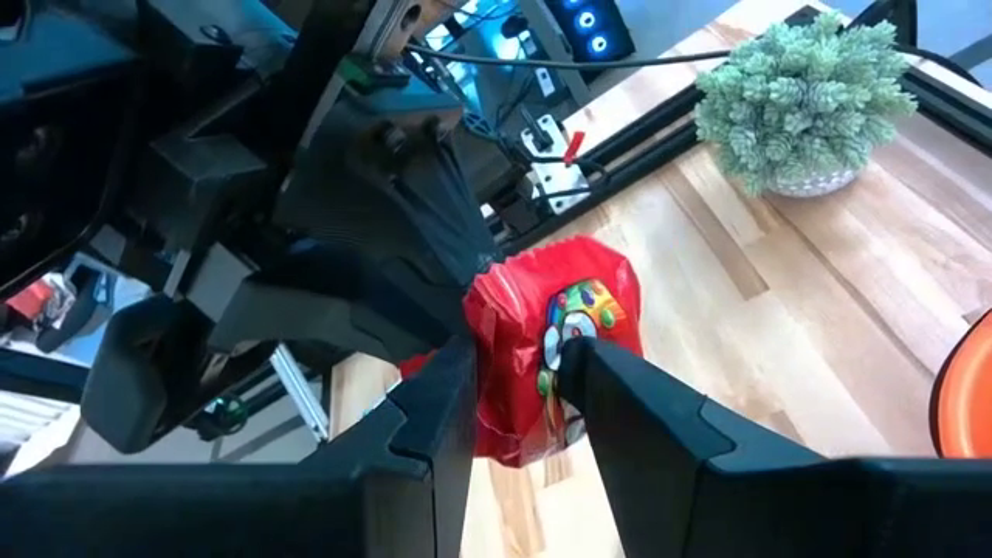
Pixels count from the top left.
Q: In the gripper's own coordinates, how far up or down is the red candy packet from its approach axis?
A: Up 1.2cm.
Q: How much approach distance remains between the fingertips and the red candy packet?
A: 0.8cm.
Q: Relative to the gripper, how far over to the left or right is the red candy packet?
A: Right 0.3cm.
